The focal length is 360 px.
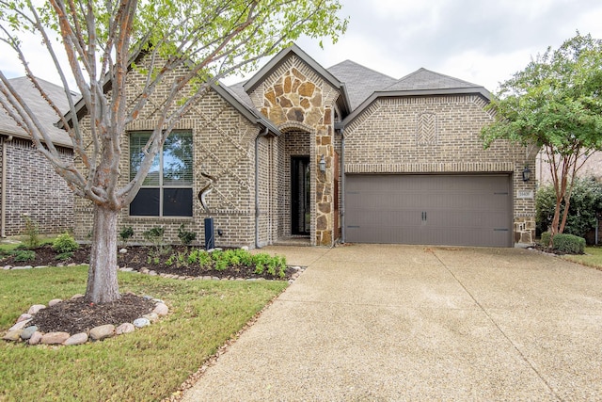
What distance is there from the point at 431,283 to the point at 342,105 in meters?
7.08

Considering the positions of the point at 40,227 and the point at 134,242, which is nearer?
the point at 134,242

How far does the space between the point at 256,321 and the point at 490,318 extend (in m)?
2.59

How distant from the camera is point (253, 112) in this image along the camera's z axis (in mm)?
8727

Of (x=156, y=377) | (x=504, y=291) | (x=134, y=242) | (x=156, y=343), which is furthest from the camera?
(x=134, y=242)

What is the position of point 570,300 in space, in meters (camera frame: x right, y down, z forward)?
(3.55, 1.31, 4.72)

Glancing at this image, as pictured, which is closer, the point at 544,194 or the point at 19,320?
the point at 19,320

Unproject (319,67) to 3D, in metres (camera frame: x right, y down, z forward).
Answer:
(0.51, -3.72, 9.98)

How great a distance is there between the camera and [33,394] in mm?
2363

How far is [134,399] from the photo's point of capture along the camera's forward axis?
234cm

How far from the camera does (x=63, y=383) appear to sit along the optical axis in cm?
250

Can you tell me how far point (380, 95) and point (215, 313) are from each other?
29.4ft

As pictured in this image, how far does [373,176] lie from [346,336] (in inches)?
330

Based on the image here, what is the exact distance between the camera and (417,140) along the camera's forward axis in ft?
35.9

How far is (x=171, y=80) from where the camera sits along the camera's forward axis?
9133 mm

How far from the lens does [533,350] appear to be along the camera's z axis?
10.3ft

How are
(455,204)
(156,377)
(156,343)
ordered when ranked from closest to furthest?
1. (156,377)
2. (156,343)
3. (455,204)

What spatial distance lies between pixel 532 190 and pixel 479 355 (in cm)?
912

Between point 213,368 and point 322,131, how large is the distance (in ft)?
26.6

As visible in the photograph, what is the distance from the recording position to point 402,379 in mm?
2654

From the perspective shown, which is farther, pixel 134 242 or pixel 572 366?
pixel 134 242

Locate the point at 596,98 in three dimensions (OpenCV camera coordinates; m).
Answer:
(6.44, -2.23, 7.81)

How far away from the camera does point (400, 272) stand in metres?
6.55
